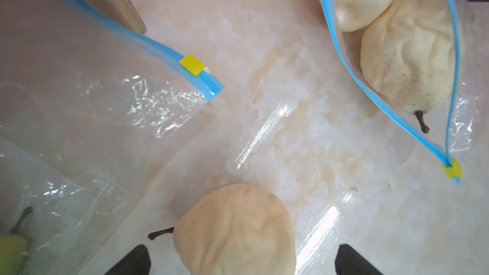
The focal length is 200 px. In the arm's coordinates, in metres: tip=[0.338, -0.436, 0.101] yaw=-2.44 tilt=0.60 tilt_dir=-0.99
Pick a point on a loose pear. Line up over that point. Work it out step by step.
Loose pear: at (234, 262)
Spot straight below the gripper: (241, 238)
Gap right in the picture ≈ -0.004 m
Gap up in the picture ≈ -0.012 m
Picture right, in the arm's axes = (cos(yaw), sin(yaw)) = (cos(-2.44), sin(-2.44)) = (-0.764, -0.645)
Picture up, in the arm's axes = (-sin(yaw), cos(yaw)) = (0.645, -0.764)
Move = gap right × picture right + gap up × picture up = -0.004 × (-0.764, -0.645) + (-0.012) × (0.645, -0.764) = (-0.005, 0.012) m
Target = tip + move = (0.338, -0.436) + (-0.005, 0.012) = (0.333, -0.424) m
Distance to move = √((-0.005)² + 0.012²) = 0.013 m
Lined up already (within 0.02 m)? 0.013 < 0.02, so yes
